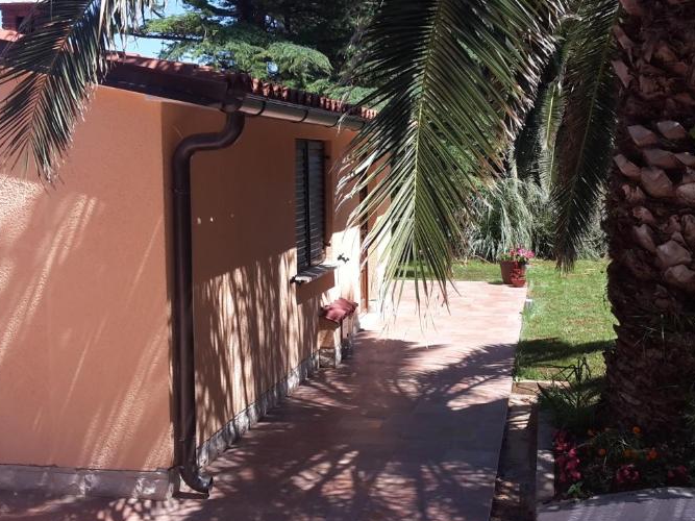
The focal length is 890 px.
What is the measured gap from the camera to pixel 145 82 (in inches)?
224

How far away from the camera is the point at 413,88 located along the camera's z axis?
4783 mm

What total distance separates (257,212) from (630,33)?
3586mm

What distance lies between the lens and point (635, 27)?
18.4 ft

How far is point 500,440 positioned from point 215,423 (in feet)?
7.74

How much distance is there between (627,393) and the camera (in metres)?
6.00

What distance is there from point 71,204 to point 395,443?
3243 mm

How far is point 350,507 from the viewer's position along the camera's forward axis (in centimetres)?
600

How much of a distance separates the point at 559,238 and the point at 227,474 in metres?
3.86

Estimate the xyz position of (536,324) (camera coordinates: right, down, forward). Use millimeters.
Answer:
(2706, 919, 12820)

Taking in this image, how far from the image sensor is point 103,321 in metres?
6.22

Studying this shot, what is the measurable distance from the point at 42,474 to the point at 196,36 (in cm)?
1788

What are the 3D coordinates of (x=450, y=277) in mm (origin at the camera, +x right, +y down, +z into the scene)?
(508, 84, 4392)

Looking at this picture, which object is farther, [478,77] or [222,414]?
[222,414]

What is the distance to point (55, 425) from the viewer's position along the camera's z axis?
6.32 meters

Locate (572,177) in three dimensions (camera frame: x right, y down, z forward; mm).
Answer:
(2075, -765, 8225)

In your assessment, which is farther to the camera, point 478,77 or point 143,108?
point 143,108

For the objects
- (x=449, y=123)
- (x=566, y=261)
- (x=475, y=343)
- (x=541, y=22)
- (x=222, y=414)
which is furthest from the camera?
(x=475, y=343)

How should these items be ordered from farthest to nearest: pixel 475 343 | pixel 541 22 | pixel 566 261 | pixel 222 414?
pixel 475 343
pixel 566 261
pixel 222 414
pixel 541 22

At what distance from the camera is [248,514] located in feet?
19.4

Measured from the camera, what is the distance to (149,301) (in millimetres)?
6114

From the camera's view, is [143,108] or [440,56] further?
[143,108]

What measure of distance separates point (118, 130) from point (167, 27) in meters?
17.3
